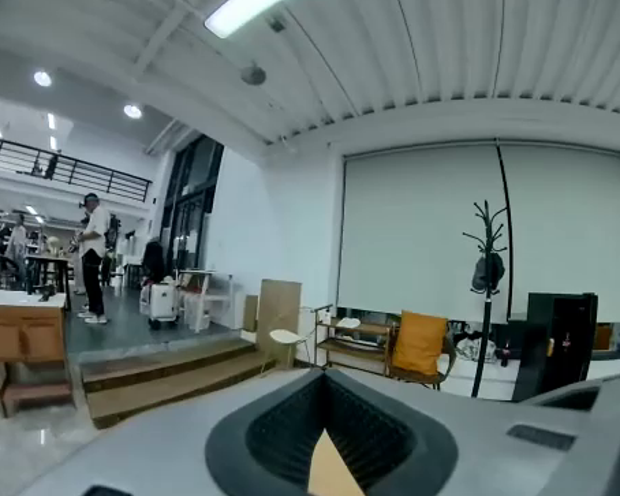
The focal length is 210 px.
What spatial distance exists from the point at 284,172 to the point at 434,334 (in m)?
2.562

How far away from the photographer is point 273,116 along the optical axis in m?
2.309

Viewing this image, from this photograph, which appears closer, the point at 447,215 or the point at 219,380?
the point at 219,380

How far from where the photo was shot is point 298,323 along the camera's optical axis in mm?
2236

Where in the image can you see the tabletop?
(335, 474)

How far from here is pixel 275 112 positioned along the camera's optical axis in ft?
7.336

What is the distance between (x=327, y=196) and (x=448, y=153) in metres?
1.414

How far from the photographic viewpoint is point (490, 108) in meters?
1.385

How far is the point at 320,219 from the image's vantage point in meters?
2.335

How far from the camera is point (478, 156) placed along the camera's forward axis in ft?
5.520

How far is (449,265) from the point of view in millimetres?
1704

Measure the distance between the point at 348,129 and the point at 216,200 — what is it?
2.564 m

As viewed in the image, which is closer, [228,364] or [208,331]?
[228,364]

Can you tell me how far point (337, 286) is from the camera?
2295 mm

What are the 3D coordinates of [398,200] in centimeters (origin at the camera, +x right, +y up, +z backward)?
(93.2, 52.5, -209.0)

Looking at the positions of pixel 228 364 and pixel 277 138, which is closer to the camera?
pixel 228 364

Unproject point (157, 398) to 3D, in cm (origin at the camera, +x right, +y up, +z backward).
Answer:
(-113.3, -105.4, -109.4)

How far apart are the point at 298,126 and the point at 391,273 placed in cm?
211.6
